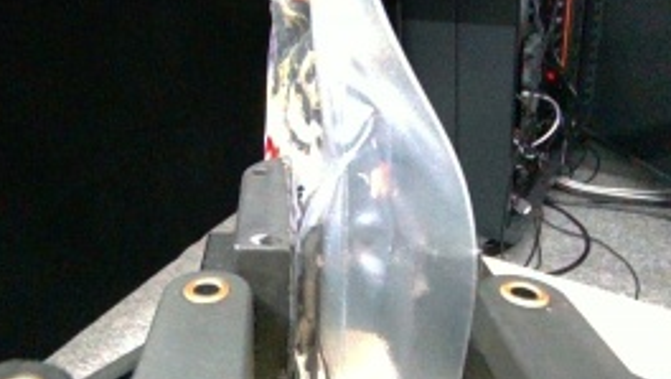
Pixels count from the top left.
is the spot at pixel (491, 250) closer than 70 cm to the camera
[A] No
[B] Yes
A
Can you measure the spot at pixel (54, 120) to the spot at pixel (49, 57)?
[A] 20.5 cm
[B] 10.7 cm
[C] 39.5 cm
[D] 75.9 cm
B
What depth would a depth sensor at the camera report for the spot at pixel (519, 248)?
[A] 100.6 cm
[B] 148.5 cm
B
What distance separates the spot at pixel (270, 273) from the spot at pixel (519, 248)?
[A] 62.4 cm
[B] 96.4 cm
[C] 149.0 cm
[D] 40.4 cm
C
